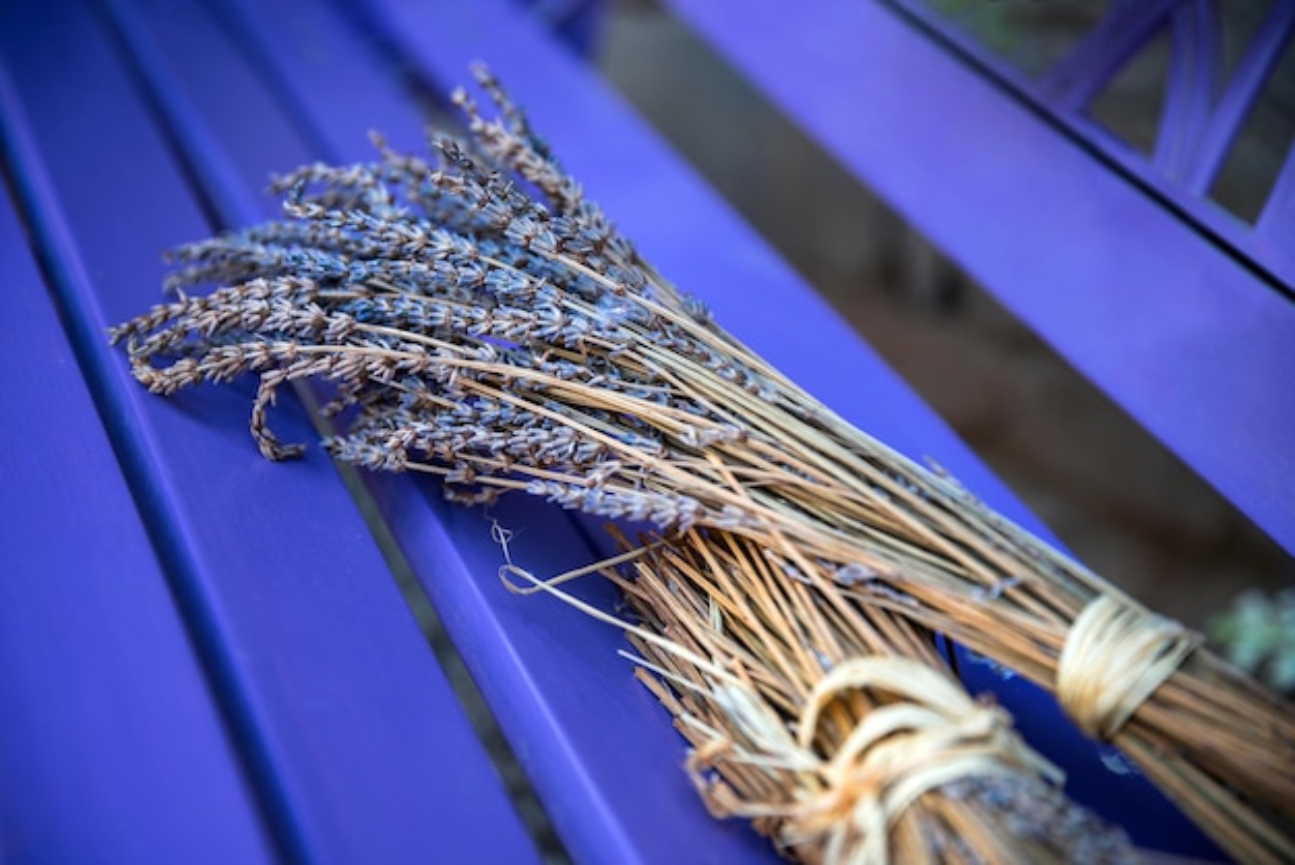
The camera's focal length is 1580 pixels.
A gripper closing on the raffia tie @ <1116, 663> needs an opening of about 26 mm.
